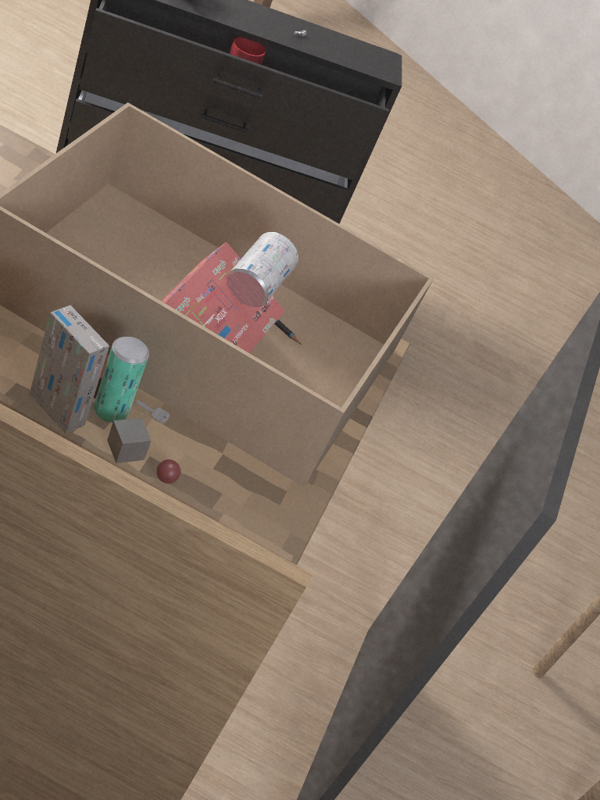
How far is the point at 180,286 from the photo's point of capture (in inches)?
70.71

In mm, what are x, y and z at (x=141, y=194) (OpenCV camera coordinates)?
(-283, -365, 2078)

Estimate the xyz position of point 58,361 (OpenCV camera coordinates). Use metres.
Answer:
(-0.334, -0.053, 1.617)

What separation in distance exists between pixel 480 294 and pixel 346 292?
167.2 centimetres

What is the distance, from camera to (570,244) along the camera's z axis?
3.99m

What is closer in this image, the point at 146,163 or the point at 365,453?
the point at 146,163

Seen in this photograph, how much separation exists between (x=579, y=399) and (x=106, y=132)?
905mm

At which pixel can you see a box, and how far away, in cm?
[68,369], 160.6 cm

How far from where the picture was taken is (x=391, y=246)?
3.63 meters

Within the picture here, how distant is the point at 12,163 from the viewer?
2.05 meters

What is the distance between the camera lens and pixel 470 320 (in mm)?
3502

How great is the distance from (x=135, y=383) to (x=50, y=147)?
193.5 cm

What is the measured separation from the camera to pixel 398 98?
4.29m

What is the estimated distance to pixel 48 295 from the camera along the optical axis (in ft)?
5.74

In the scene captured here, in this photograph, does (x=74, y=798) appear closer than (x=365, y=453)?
Yes

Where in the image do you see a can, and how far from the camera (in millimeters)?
[262, 269], 1805 millimeters

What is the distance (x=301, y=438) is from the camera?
1701 millimetres

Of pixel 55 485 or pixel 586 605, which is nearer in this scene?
pixel 55 485

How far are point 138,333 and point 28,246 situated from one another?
205 mm
